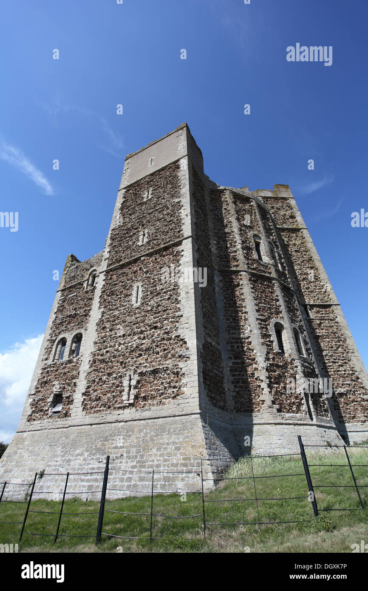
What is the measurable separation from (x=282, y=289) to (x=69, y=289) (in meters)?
12.0

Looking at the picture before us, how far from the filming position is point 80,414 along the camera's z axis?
11797 mm

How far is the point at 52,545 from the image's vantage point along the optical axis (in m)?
5.73

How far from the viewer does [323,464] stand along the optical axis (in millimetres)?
8508

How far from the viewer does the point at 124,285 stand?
14.1 m

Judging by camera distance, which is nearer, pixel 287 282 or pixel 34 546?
pixel 34 546

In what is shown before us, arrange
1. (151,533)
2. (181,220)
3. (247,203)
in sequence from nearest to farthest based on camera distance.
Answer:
1. (151,533)
2. (181,220)
3. (247,203)

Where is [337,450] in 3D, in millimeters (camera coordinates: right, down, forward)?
(5458, 5488, 11000)

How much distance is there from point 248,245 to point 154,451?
11.1 meters

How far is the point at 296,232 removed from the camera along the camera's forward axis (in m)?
21.4

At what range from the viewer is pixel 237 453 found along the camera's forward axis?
34.0 ft

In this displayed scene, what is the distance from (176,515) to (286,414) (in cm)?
625

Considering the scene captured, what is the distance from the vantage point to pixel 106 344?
42.0 ft

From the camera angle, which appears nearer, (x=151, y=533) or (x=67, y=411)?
(x=151, y=533)

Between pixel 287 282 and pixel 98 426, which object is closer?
pixel 98 426

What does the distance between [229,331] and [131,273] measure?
5.16 m

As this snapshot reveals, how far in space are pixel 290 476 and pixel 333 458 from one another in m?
2.41

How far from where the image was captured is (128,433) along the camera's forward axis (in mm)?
10055

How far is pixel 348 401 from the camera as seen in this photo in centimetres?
1488

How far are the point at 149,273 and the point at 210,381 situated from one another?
211 inches

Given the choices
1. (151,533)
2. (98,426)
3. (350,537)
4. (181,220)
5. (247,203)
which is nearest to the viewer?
(350,537)

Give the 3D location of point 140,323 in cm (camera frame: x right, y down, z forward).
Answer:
(-176, 111, 1236)

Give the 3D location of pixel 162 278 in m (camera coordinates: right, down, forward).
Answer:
(-0.90, -0.72, 12.92)
